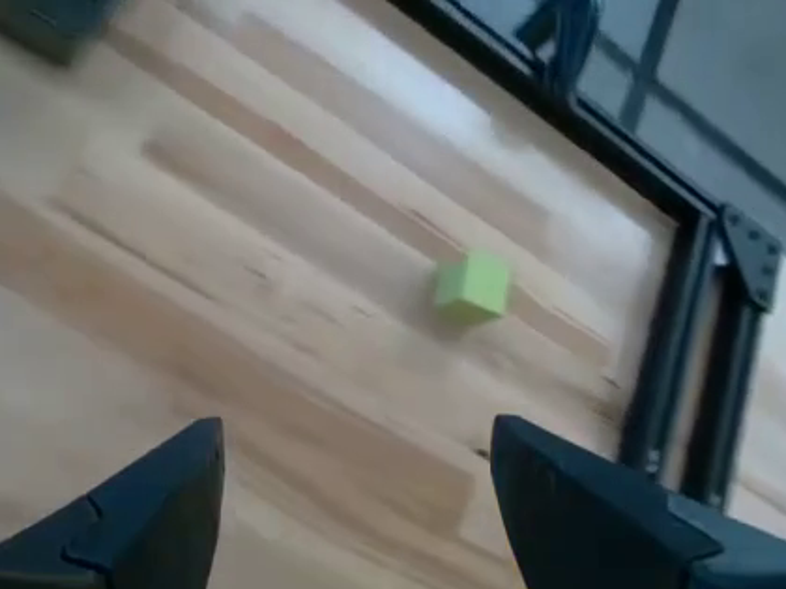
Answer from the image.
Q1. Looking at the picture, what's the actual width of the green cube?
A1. 41mm

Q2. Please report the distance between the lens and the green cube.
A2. 330mm

